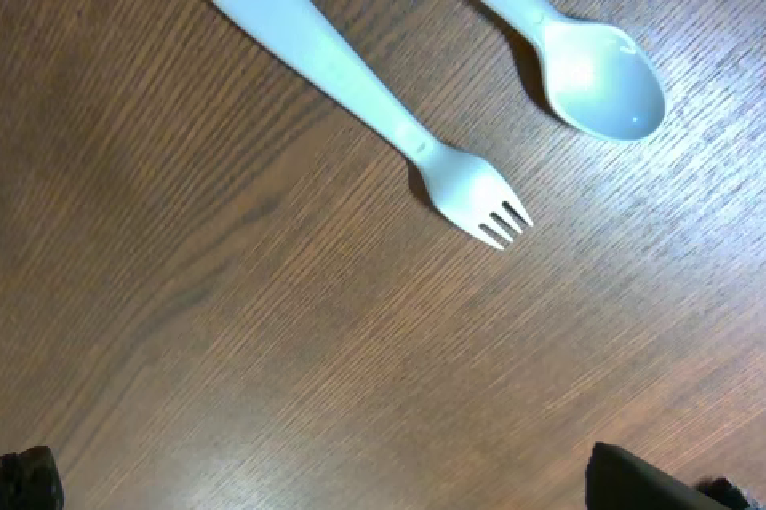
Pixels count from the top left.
**If the white spoon near (605, 90) were slid left in the camera's view with the gripper held still, would the two get closer?
Options: yes | no**
yes

**Suppose the white spoon near (605, 90) is to be moved into the fork near (472, 197)'s column of the photo. Is the needed shift toward the left?
Options: yes | no**
yes

